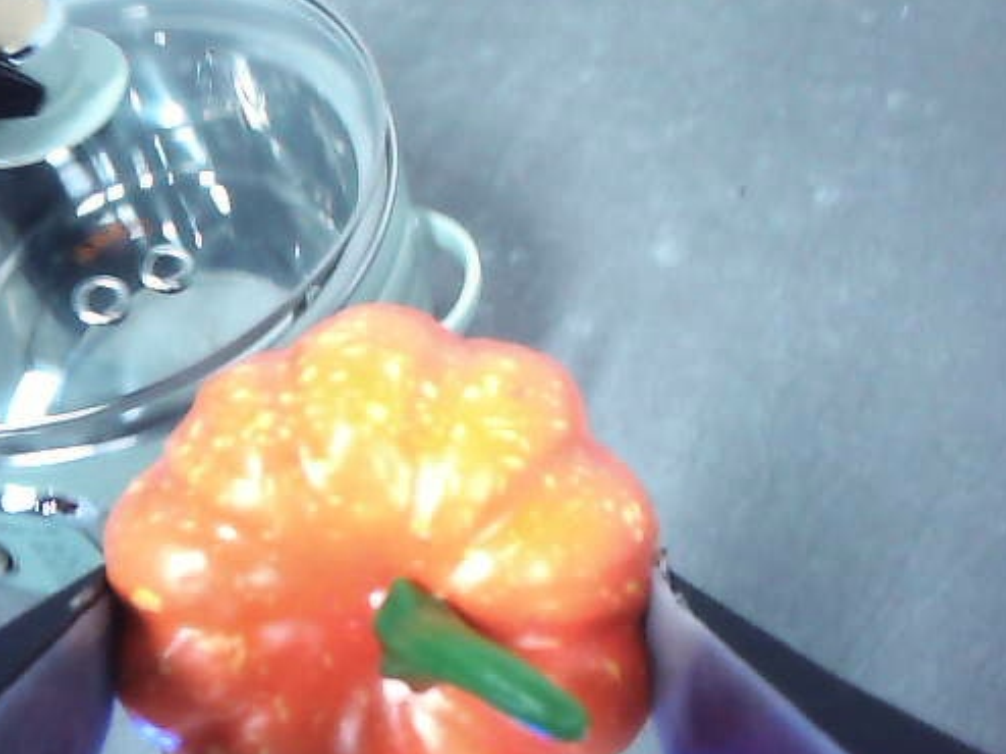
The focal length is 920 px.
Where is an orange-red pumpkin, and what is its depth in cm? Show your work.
Pixel: (389, 575)
Edges: (109, 578), (650, 573)
Apparent span = √((650 − 109)² + (578 − 573)²) = 541 px
Actual span ≈ 6.5 cm
Depth = focal length × actual span / apparent span = 920 × 6.5 / 541 = 11.1 cm
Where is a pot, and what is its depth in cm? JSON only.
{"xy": [23, 477], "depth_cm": 30.0}
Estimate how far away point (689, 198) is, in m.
0.49
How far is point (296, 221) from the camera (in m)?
0.47
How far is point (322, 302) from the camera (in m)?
0.32
